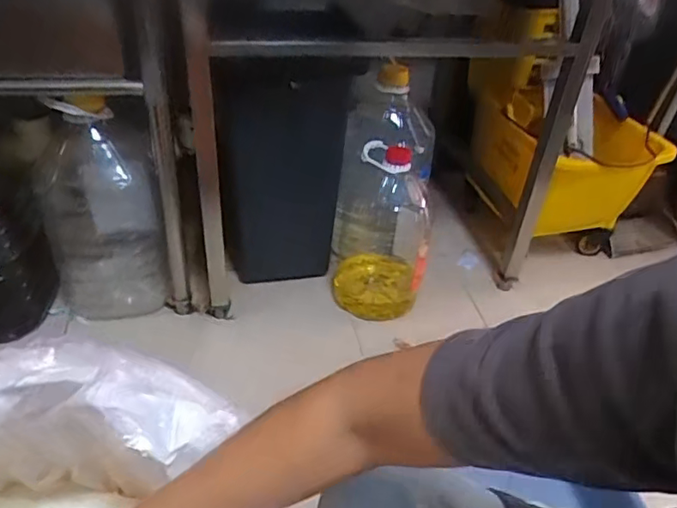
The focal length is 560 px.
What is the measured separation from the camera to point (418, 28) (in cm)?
137.9

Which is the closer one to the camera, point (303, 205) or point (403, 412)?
point (403, 412)

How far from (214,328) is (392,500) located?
786 mm

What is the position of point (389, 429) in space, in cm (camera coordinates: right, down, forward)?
(3.2, 11.0, 35.0)

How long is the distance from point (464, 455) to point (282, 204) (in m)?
1.10

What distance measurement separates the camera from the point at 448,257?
1519 millimetres

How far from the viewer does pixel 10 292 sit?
43.89 inches

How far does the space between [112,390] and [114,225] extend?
29.06 inches

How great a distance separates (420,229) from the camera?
48.57 inches

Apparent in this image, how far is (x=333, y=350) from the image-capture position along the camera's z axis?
1253mm

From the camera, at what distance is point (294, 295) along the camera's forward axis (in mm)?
1285

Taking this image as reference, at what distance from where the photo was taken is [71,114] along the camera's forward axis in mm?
988

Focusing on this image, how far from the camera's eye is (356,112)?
126.6cm

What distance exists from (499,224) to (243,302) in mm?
735

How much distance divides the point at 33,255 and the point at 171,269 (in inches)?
10.46

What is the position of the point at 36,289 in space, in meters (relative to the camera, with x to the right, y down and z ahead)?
(-0.617, 0.073, 1.145)

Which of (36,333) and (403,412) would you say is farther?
(36,333)

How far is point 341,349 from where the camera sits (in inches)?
49.28

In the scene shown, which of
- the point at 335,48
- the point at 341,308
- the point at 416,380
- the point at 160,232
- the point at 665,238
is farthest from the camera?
the point at 665,238

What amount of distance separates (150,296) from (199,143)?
0.37 metres

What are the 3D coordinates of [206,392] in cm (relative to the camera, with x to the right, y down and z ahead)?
(-12.2, 12.8, 51.8)

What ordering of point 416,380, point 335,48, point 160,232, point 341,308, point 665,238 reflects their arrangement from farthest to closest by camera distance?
point 665,238, point 341,308, point 160,232, point 335,48, point 416,380

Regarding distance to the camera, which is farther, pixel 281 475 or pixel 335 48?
pixel 335 48
